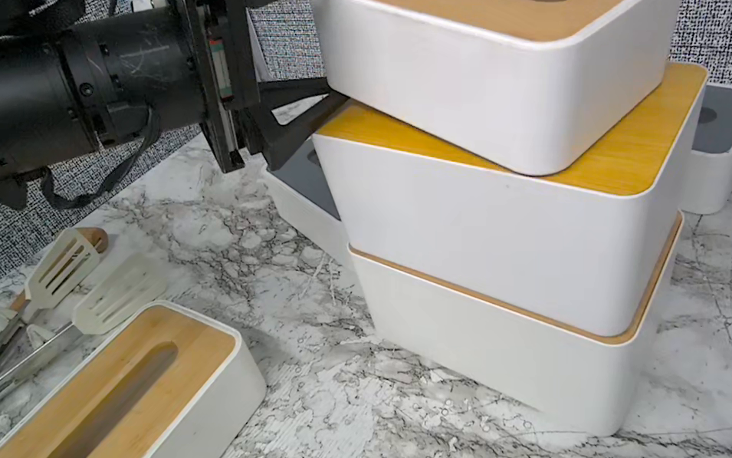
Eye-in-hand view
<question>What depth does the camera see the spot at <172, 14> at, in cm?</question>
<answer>Approximately 25.6 cm.</answer>
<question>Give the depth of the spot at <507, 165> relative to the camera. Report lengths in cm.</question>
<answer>Approximately 25.6 cm.</answer>
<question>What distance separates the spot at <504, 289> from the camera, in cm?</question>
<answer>Approximately 31.0 cm.</answer>
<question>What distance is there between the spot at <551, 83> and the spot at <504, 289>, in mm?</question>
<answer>Approximately 131 mm.</answer>
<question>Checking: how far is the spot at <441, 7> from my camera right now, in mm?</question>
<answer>Approximately 248 mm.</answer>
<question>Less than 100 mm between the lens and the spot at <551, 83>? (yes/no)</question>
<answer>No.</answer>
